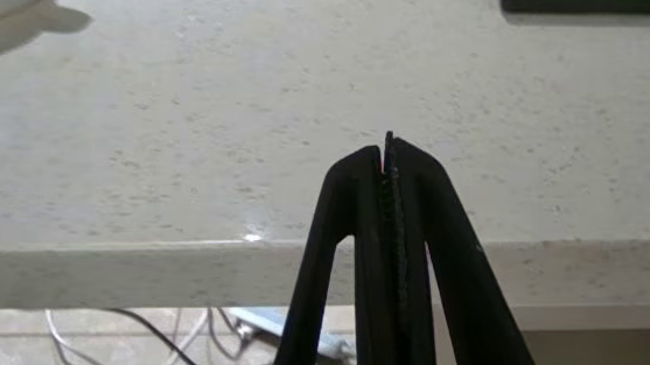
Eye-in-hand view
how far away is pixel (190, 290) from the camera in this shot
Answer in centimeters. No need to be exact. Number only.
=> 31
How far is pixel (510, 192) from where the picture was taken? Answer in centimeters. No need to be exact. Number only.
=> 32
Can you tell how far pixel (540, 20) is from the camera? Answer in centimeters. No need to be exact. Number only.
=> 42
